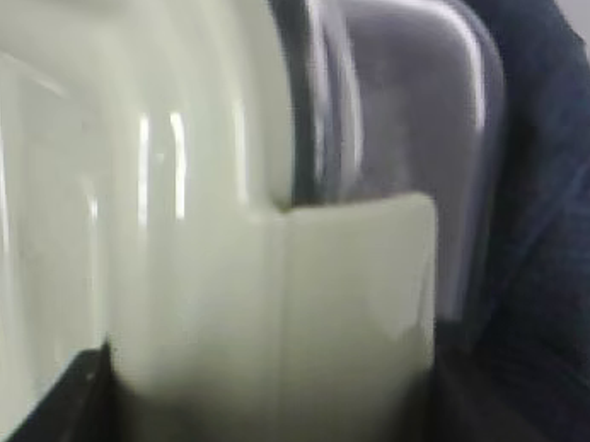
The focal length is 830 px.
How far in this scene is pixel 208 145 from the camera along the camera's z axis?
0.092 metres

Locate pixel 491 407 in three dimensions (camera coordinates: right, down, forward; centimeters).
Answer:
(2.3, 2.2, 9.8)

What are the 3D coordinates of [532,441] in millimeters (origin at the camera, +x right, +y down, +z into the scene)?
(26, 24, 91)

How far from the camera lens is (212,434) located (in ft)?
0.316

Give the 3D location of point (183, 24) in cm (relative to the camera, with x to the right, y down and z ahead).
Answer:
(-1.3, -2.2, 9.5)

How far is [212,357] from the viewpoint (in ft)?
0.309

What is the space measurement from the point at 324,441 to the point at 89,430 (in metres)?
0.027

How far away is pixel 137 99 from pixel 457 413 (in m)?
0.051

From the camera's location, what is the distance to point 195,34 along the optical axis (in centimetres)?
9.3

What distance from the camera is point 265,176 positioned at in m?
0.091

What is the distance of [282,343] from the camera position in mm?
93

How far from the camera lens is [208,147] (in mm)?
92

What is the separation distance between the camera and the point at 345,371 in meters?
0.097

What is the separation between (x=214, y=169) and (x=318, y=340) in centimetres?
2.2

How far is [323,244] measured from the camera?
9.2 centimetres
